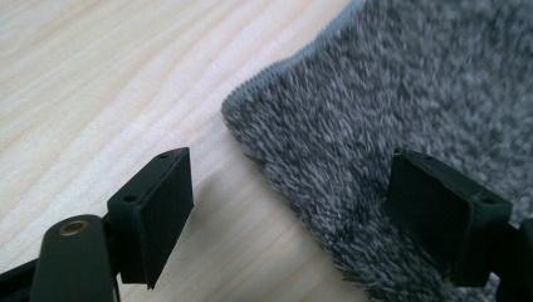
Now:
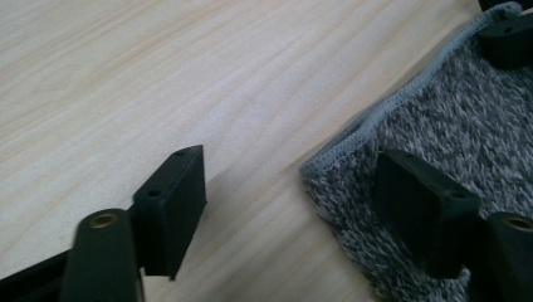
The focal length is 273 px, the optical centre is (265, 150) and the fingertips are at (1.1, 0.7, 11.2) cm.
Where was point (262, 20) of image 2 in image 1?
out of view
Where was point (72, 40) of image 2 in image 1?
[18, 3]
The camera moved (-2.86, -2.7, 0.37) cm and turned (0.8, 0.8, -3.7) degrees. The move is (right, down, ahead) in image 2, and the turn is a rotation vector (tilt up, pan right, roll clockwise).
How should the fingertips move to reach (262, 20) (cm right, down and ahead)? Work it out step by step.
In image 1: out of view, so can't triangulate
Estimated depth ≈ 14.2 cm
Right of the camera = (x − centre x) × depth / focal length = (262 − 265) × 14.2 / 273 = -0.2 cm
Down from the camera = (y − centre y) × depth / focal length = (20 − 150) × 14.2 / 273 = -6.8 cm
Offset = (right, down, depth) − fingertips = (-0.2, -6.8, 14.2) − (1.1, 0.7, 11.2) = (-1.3, -7.5, 3.0) cm
Between the fingers? no
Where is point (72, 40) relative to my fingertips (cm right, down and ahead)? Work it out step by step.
In image 1: (18, 3)
Lens distortion: small
Corrected for the turn = (18, 3) rotated by (-0.8, -0.8, 3.7) degrees = (23, -10)
Parallax in y = -10 − 40 = -50 px
Pixels from centre = -10 − 150 = -160 px
Depth = (focal length × move down − pixels from centre × move ahead) / parallax = (273 × (-2.7) − (-160) × 0.37) / (-50) = (-737.1 − (-59.2)) / (-50) = -677.9 / (-50) = 13.6 cm
Right of the camera = (x − centre x) × depth / focal length = (72 − 265) × 13.6 / 273 = -9.6 cm
Down from the camera = (y − centre y) × depth / focal length = (40 − 150) × 13.6 / 273 = -5.5 cm
Offset = (right, down, depth) − fingertips = (-9.6, -5.5, 13.6) − (1.1, 0.7, 11.2) = (-10.7, -6.2, 2.4) cm
Between the fingers? no
